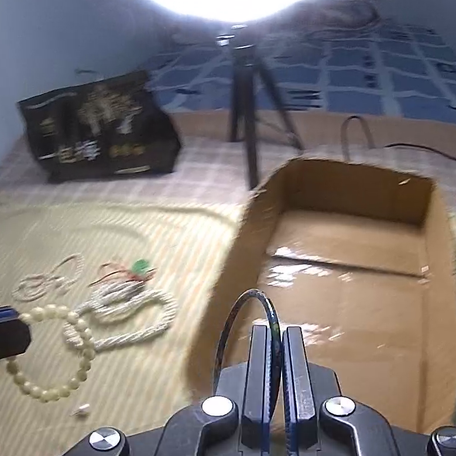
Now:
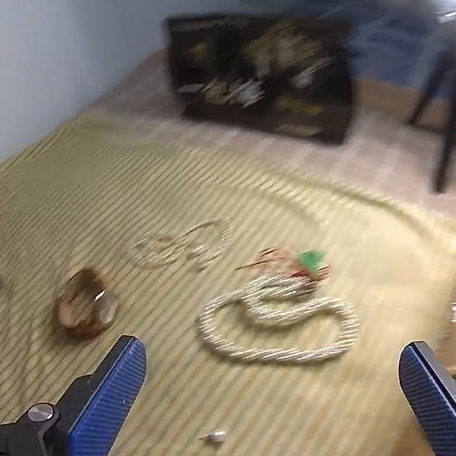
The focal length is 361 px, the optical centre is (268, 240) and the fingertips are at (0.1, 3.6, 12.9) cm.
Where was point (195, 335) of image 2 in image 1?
[62, 341]
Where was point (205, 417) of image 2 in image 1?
[75, 398]
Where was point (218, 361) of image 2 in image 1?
[78, 355]
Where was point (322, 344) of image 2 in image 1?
[150, 325]
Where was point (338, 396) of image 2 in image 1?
[167, 362]
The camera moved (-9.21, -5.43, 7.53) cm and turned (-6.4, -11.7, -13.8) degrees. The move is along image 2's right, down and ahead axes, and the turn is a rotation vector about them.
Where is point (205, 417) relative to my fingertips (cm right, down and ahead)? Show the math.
In image 1: (75, 398)
Lens distortion: noticeable, but triangulation still works here
Without the rotation = (75, 398) rotated by (6.4, 11.7, 13.8) degrees = (143, 305)
Shift in y = 305 - 417 = -112 px
Pixels from centre = 305 - 240 = 65 px
Depth = (focal length * move down - pixels from centre * move ahead) / shift = (361 * (-5.43) - 65 * 7.53) / (-112) = (-1960.23 - 489.45) / (-112) = -2449.68 / (-112) = 21.9 cm
Right of the camera ~ -4.2 cm
Down from the camera ~ 11.9 cm
Offset = (right, down, depth) - fingertips = (-4.2, 11.9, 21.9) - (0.1, 3.6, 12.9) = (-4.3, 8.3, 9.0) cm
Is that point where the fingertips would close? no
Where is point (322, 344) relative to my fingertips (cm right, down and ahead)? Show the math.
In image 1: (150, 325)
Lens distortion: too large to triangulate
Depth ~ 25.6 cm
Right of the camera ~ 4.0 cm
Down from the camera ~ 7.7 cm
Offset = (right, down, depth) - fingertips = (4.0, 7.7, 25.6) - (0.1, 3.6, 12.9) = (3.9, 4.1, 12.7) cm
Is that point where the fingertips would close? no
